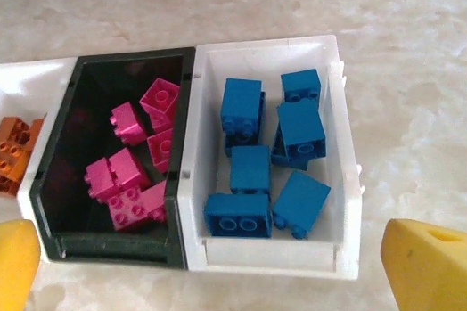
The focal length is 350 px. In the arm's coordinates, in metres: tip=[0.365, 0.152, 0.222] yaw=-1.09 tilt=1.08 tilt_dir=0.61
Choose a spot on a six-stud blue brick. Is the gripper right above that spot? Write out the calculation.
Six-stud blue brick: pixel (302, 84)
Going straight down, the gripper lands at: (272, 309)
Offset right in the picture ≈ 0.047 m
Offset up in the picture ≈ 0.164 m
Picture right, in the arm's axes = (cos(yaw), sin(yaw)) = (cos(-1.09), sin(-1.09)) = (0.462, -0.887)
Picture up, in the arm's axes = (-sin(yaw), cos(yaw)) = (0.887, 0.462)
Move = offset right × picture right + offset up × picture up = 0.047 × (0.462, -0.887) + 0.164 × (0.887, 0.462) = (0.167, 0.034) m
New position = tip + move = (0.365, 0.152) + (0.167, 0.034) = (0.532, 0.186) m
Distance to move = √(0.167² + 0.034²) = 0.170 m
Lined up (within 0.02 m)? 0.170 ≥ 0.02, so no
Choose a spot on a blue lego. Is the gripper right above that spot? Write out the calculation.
Blue lego: pixel (299, 206)
Going straight down, the gripper lands at: (272, 309)
Offset right in the picture ≈ 0.029 m
Offset up in the picture ≈ 0.065 m
Picture right, in the arm's axes = (cos(yaw), sin(yaw)) = (cos(-1.09), sin(-1.09)) = (0.462, -0.887)
Picture up, in the arm's axes = (-sin(yaw), cos(yaw)) = (0.887, 0.462)
Move = offset right × picture right + offset up × picture up = 0.029 × (0.462, -0.887) + 0.065 × (0.887, 0.462) = (0.071, 0.004) m
New position = tip + move = (0.365, 0.152) + (0.071, 0.004) = (0.436, 0.156) m
Distance to move = √(0.071² + 0.004²) = 0.071 m
Lined up (within 0.02 m)? 0.071 ≥ 0.02, so no
